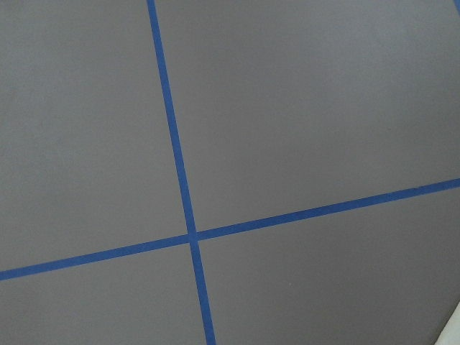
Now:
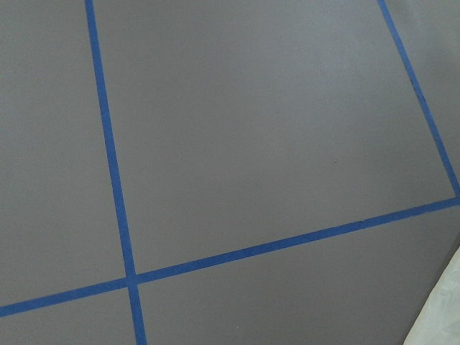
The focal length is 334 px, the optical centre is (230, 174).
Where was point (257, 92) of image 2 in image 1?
[311, 59]
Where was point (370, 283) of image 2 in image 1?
[424, 248]
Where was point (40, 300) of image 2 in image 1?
[111, 252]
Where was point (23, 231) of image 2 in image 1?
[93, 190]
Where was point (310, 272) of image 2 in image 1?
[363, 235]
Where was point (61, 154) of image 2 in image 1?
[125, 119]
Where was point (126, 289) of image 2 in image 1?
[188, 244]
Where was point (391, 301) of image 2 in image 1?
[445, 266]
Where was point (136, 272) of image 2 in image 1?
[197, 230]
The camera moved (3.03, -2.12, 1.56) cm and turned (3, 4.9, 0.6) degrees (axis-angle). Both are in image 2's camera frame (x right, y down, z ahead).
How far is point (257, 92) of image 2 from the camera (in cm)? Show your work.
Same point in image 1: (311, 59)
Lens distortion: small
Without the rotation = (311, 59) rotated by (-3, -4.9, -0.6) degrees = (279, 79)
Disparity in x = 279 - 257 = 22 px
Pixels from centre = 279 - 230 = 49 px
Depth = (focal length × move right - pixels from centre × move ahead) / disparity = (334 × 3.03 - 49 × 1.56) / 22 = (1012.02 - 76.44) / 22 = 935.58 / 22 = 42.5 cm
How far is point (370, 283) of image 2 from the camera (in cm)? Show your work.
Same point in image 1: (424, 248)
Lens distortion: small
Without the rotation = (424, 248) rotated by (-3, -4.9, -0.6) degrees = (390, 261)
Disparity in y = 261 - 283 = -22 px
Pixels from centre = 261 - 174 = 87 px
Depth = (focal length × move down - pixels from centre × move ahead) / disparity = (334 × (-2.12) - 87 × 1.56) / (-22) = (-708.08 - 135.72) / (-22) = -843.8 / (-22) = 38.4 cm
